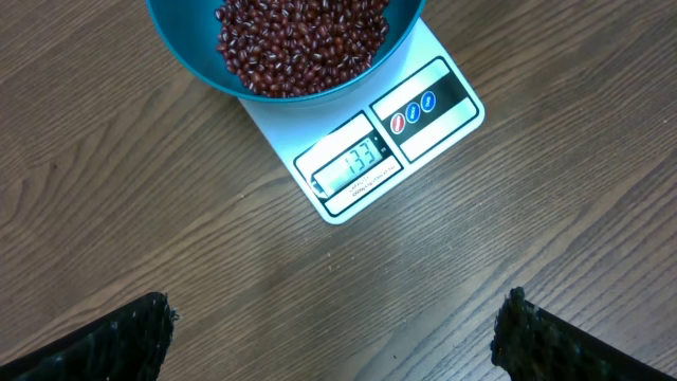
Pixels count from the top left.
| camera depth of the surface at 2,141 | 31 centimeters |
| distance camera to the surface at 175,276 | 29 centimeters |
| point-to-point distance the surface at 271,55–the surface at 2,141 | 27 centimeters |
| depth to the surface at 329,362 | 28 centimeters |
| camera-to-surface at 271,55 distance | 23 centimeters |
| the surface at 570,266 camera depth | 27 centimeters |
